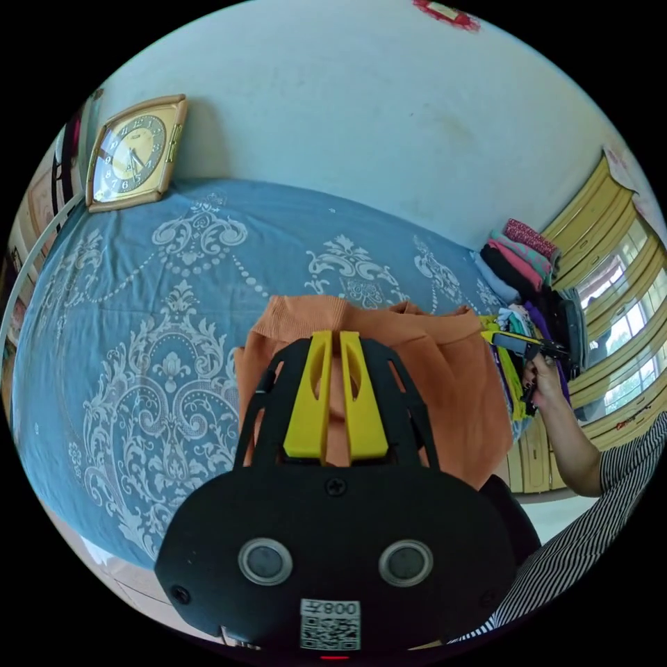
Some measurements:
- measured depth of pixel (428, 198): 32.0 inches
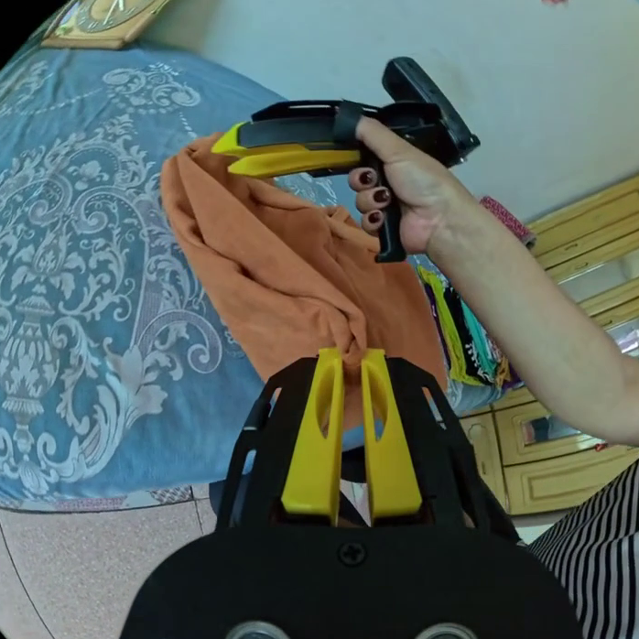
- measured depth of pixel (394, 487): 2.3 inches
